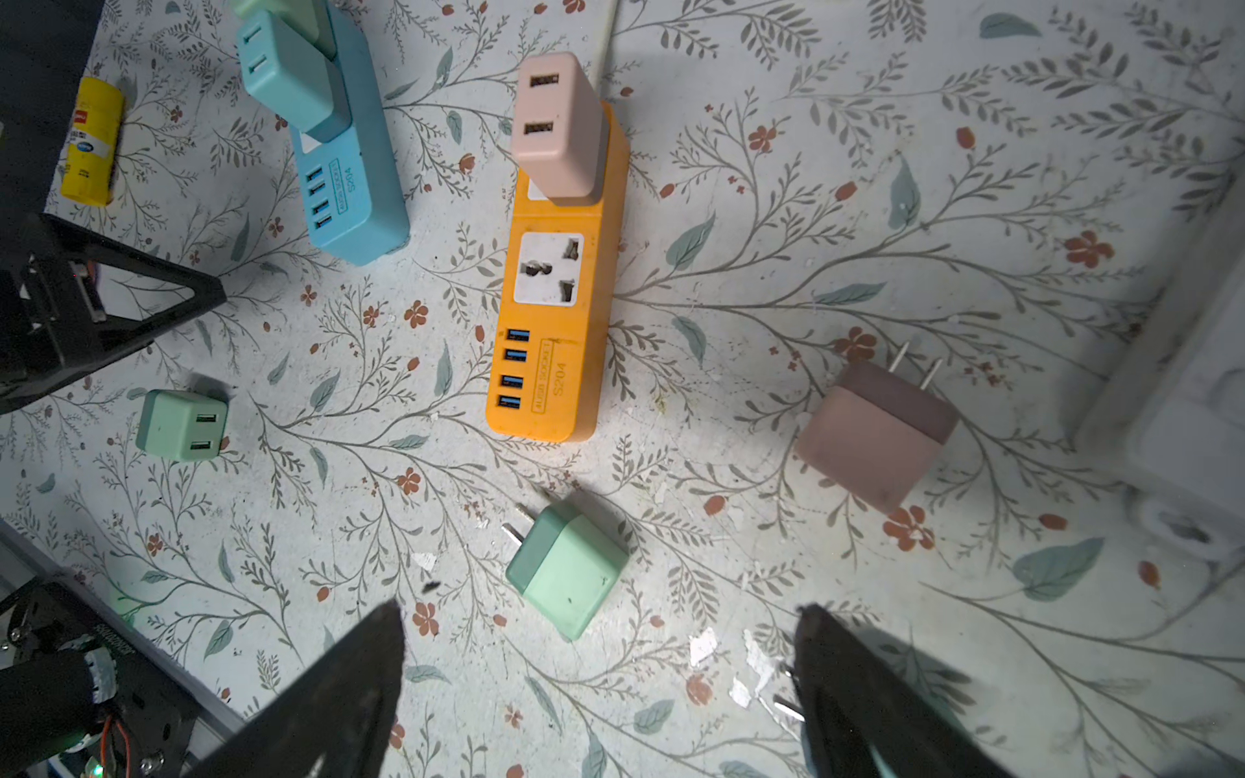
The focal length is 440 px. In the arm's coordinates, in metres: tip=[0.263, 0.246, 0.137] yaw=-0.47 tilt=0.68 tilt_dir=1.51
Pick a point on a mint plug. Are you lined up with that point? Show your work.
Mint plug: at (569, 579)
Where the gripper would land if it went straight down: (676, 527)
Error right in the picture ≈ -0.046 m
Error up in the picture ≈ -0.020 m
Picture right, in the arm's axes = (cos(yaw), sin(yaw)) = (cos(-0.47), sin(-0.47)) = (0.892, -0.453)
Picture up, in the arm's axes = (-sin(yaw), cos(yaw)) = (0.453, 0.892)
Move = error right × picture right + error up × picture up = -0.046 × (0.892, -0.453) + (-0.020) × (0.453, 0.892) = (-0.050, 0.003) m
Target = tip + move = (0.263, 0.246) + (-0.050, 0.003) = (0.213, 0.249) m
Distance to move = √((-0.050)² + 0.003²) = 0.050 m
Lined up (within 0.02 m)? 0.050 ≥ 0.02, so no
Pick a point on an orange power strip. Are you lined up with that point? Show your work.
Orange power strip: at (559, 316)
Where the gripper would land if it went straight down: (676, 527)
Error right in the picture ≈ -0.048 m
Error up in the picture ≈ 0.095 m
Picture right, in the arm's axes = (cos(yaw), sin(yaw)) = (cos(-0.47), sin(-0.47)) = (0.892, -0.453)
Picture up, in the arm's axes = (-sin(yaw), cos(yaw)) = (0.453, 0.892)
Move = error right × picture right + error up × picture up = -0.048 × (0.892, -0.453) + 0.095 × (0.453, 0.892) = (0.000, 0.106) m
Target = tip + move = (0.263, 0.246) + (0.000, 0.106) = (0.263, 0.352) m
Distance to move = √(0.000² + 0.106²) = 0.106 m
Lined up (within 0.02 m)? 0.106 ≥ 0.02, so no
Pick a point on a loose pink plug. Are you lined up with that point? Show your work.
Loose pink plug: at (876, 438)
Where the gripper would land if it went straight down: (676, 527)
Error right in the picture ≈ 0.082 m
Error up in the picture ≈ 0.039 m
Picture right, in the arm's axes = (cos(yaw), sin(yaw)) = (cos(-0.47), sin(-0.47)) = (0.892, -0.453)
Picture up, in the arm's axes = (-sin(yaw), cos(yaw)) = (0.453, 0.892)
Move = error right × picture right + error up × picture up = 0.082 × (0.892, -0.453) + 0.039 × (0.453, 0.892) = (0.091, -0.002) m
Target = tip + move = (0.263, 0.246) + (0.091, -0.002) = (0.354, 0.244) m
Distance to move = √(0.091² + (-0.002)²) = 0.091 m
Lined up (within 0.02 m)? 0.091 ≥ 0.02, so no
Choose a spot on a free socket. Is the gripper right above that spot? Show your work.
Free socket: at (548, 270)
Where the gripper would land if it went straight down: (676, 527)
Error right in the picture ≈ -0.056 m
Error up in the picture ≈ 0.119 m
Picture right, in the arm's axes = (cos(yaw), sin(yaw)) = (cos(-0.47), sin(-0.47)) = (0.892, -0.453)
Picture up, in the arm's axes = (-sin(yaw), cos(yaw)) = (0.453, 0.892)
Move = error right × picture right + error up × picture up = -0.056 × (0.892, -0.453) + 0.119 × (0.453, 0.892) = (0.004, 0.132) m
Target = tip + move = (0.263, 0.246) + (0.004, 0.132) = (0.267, 0.378) m
Distance to move = √(0.004² + 0.132²) = 0.132 m
Lined up (within 0.02 m)? 0.132 ≥ 0.02, so no
